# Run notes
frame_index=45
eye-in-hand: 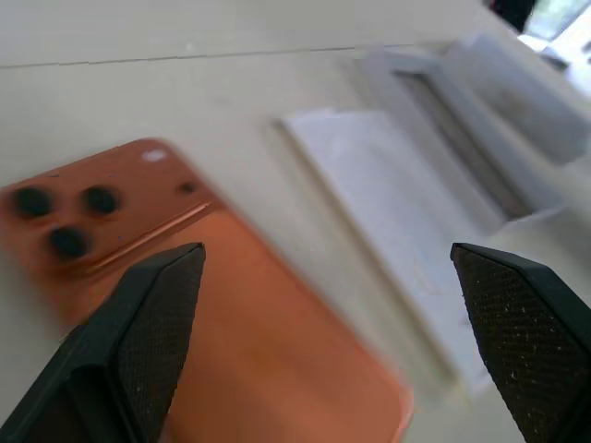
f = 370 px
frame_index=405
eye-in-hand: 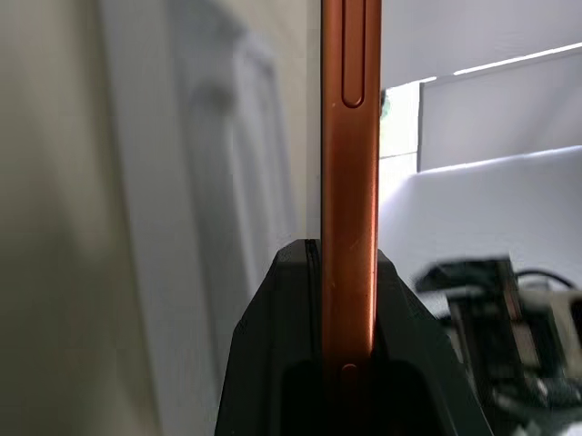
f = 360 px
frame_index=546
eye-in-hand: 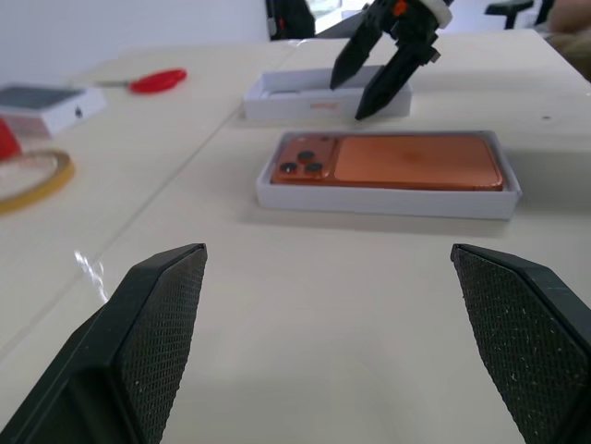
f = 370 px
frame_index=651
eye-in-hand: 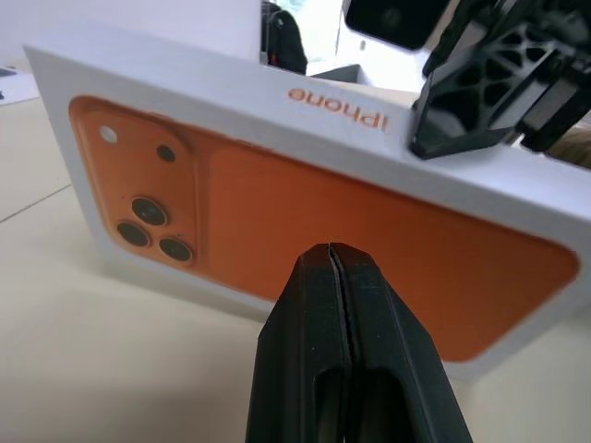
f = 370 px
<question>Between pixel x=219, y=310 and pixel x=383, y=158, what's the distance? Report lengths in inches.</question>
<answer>5 inches</answer>
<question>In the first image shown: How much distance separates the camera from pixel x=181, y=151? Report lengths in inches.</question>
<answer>7 inches</answer>
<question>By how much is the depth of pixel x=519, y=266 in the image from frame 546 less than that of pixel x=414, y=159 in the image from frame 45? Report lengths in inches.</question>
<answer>8 inches</answer>
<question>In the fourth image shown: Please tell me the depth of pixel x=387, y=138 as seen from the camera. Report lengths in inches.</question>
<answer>4 inches</answer>
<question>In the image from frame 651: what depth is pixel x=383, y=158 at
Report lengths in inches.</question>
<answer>4 inches</answer>
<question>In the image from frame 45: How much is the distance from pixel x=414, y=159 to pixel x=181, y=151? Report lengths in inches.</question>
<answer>7 inches</answer>
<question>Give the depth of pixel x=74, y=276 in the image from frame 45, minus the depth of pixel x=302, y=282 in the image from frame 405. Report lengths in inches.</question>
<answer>2 inches</answer>
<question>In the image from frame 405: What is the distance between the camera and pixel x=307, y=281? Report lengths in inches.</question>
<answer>3 inches</answer>
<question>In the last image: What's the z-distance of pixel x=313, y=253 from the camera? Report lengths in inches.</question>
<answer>3 inches</answer>
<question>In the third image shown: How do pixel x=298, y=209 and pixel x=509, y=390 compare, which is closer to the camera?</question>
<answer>Pixel x=509, y=390</answer>
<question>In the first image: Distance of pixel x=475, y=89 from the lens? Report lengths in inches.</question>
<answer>16 inches</answer>
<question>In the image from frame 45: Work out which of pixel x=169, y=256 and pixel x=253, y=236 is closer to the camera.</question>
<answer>Pixel x=169, y=256</answer>
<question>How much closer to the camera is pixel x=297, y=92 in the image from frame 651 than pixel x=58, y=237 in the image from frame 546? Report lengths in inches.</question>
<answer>7 inches</answer>
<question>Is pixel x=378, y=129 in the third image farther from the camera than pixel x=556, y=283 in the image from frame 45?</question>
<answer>Yes</answer>
